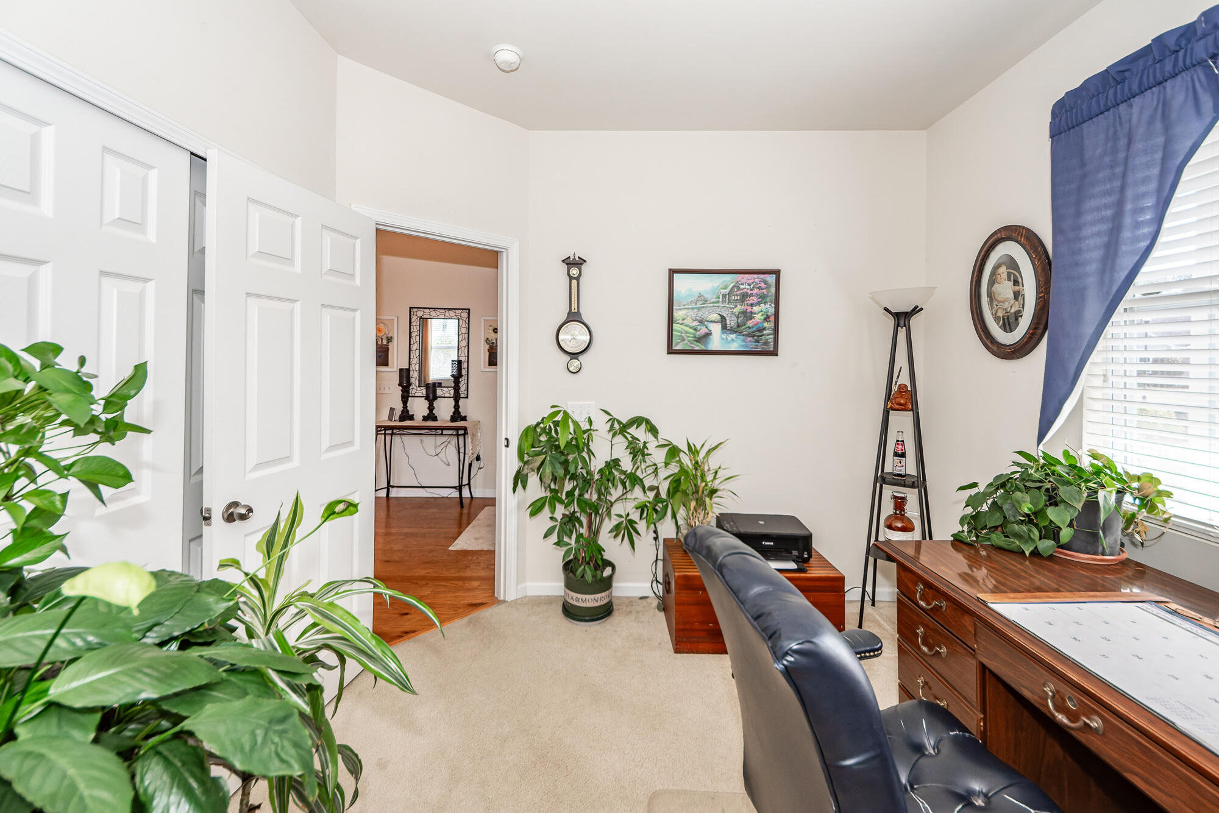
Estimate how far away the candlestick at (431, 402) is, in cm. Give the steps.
Opposite edges: (432, 381), (430, 421)
Actual size ≈ 40.6 cm
Apparent size = sqrt((432 - 430)^2 + (421 - 381)^2) = 40 px
Focal length ≈ 410 px
Depth = focal length * actual size / apparent size = 410 * 40.6 / 40 = 416.1 cm
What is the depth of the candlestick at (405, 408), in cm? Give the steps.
Opposite edges: (406, 384), (406, 421)
Actual size ≈ 36.6 cm
Apparent size = 421 - 384 = 37 px
Depth = focal length * actual size / apparent size = 410 * 36.6 / 37 = 405.6 cm
